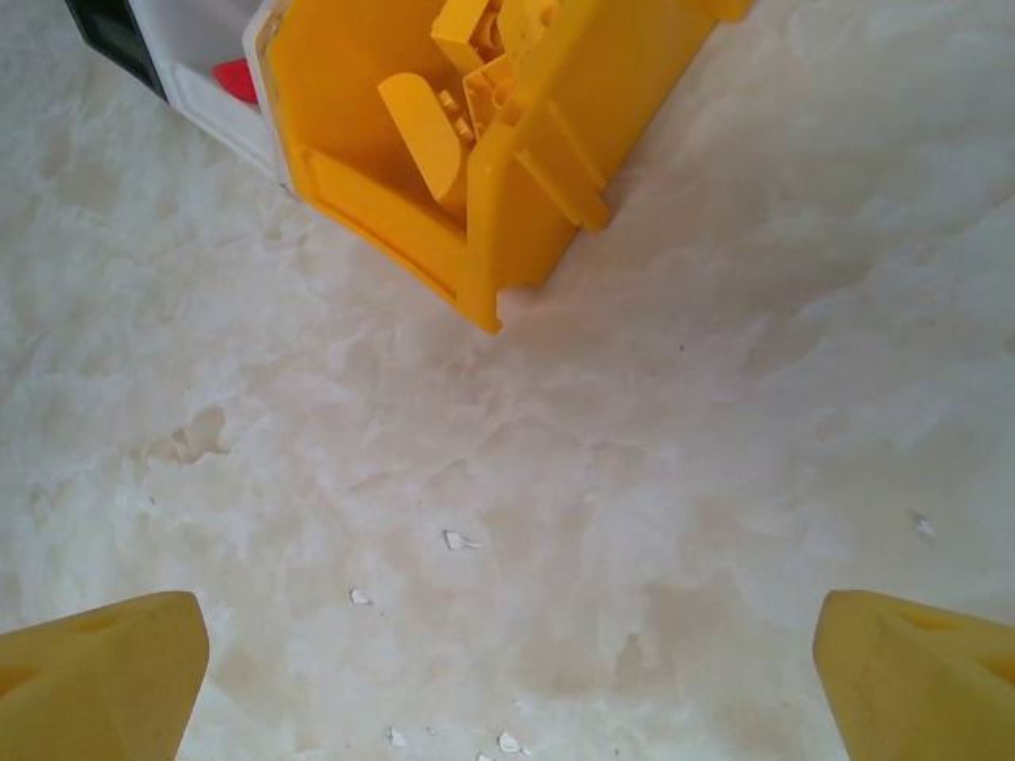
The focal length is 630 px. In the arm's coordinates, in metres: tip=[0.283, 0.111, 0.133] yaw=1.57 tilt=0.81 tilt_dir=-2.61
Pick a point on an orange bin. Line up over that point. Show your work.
Orange bin: at (460, 130)
Going straight down, the gripper lands at: (690, 573)
Error right in the image ≈ -0.067 m
Error up in the image ≈ 0.161 m
Image right, in the arm's axes = (cos(yaw), sin(yaw)) = (cos(1.57), sin(1.57)) = (0.001, 1.000)
Image up, in the arm's axes = (-sin(yaw), cos(yaw)) = (-1.000, 0.001)
Move = error right · image right + error up · image up = -0.067 · (0.001, 1.000) + 0.161 · (-1.000, 0.001) = (-0.161, -0.067) m
New position = tip + move = (0.283, 0.111) + (-0.161, -0.067) = (0.122, 0.044) m
Length of the move = √((-0.161)² + (-0.067)²) = 0.174 m
Lined up already (within 0.02 m)? 0.174 ≥ 0.02, so no
